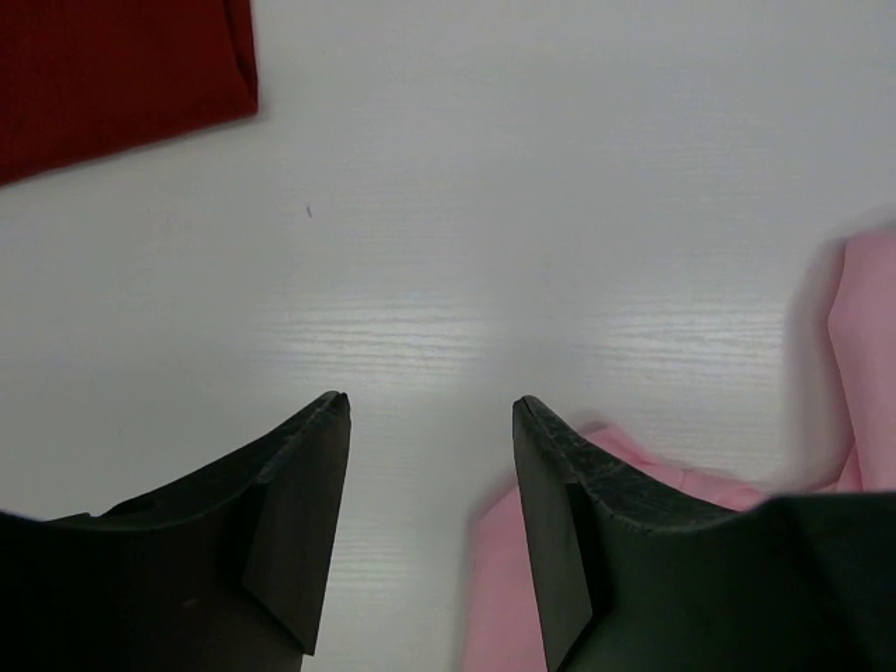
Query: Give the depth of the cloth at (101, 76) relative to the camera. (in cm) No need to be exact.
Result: It's about 29 cm away.
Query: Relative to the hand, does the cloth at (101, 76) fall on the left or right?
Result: My answer: left.
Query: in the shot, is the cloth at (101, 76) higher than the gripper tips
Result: Yes.
